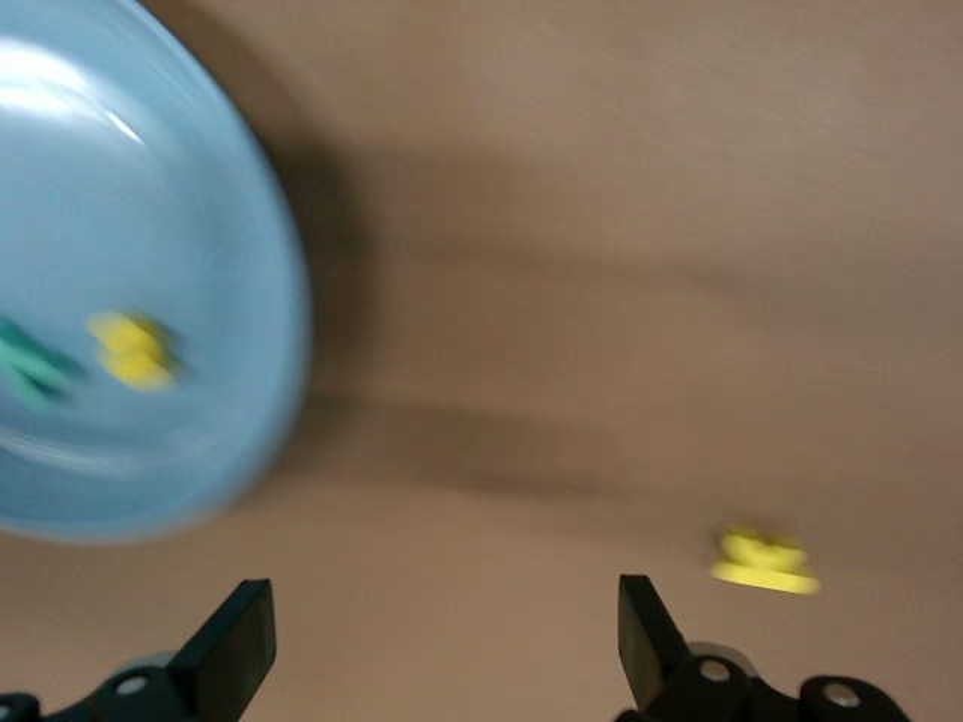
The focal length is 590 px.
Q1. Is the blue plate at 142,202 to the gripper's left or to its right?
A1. Left

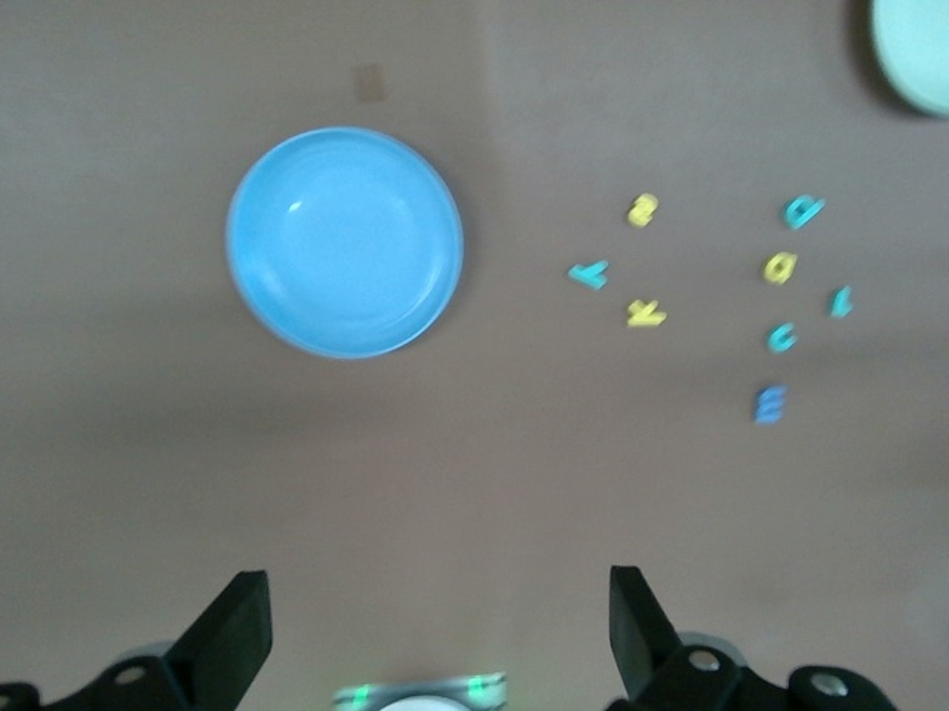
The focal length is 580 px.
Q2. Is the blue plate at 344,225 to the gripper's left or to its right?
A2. Left

